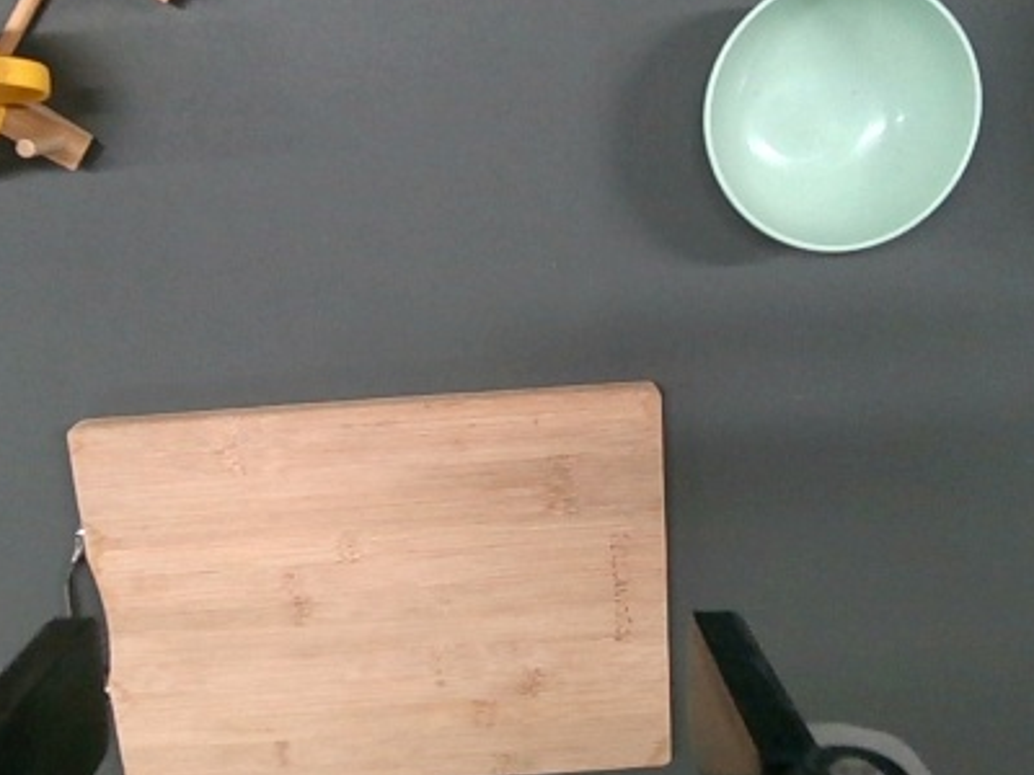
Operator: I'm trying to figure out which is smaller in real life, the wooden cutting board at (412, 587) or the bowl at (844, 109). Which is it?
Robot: The bowl
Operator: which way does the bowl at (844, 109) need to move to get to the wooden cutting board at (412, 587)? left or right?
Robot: Left
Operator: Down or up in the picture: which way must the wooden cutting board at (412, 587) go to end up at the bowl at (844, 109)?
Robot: Up
